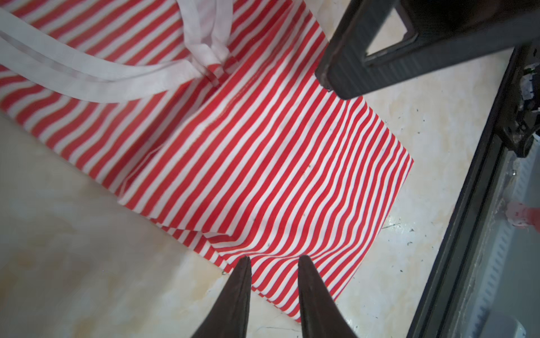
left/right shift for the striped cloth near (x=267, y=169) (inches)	left: 0.1
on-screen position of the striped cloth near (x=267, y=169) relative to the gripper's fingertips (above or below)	above
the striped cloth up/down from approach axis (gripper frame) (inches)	up: 0.8
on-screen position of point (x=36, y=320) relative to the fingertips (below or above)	below
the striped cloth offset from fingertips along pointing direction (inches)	2.6
